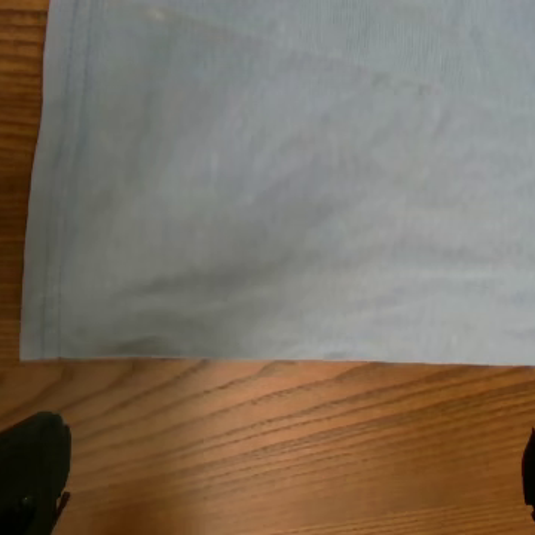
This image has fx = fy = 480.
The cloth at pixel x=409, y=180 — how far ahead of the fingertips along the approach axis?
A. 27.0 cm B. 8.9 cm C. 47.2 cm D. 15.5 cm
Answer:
D
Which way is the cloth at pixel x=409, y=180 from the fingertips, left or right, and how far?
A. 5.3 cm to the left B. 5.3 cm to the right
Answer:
B
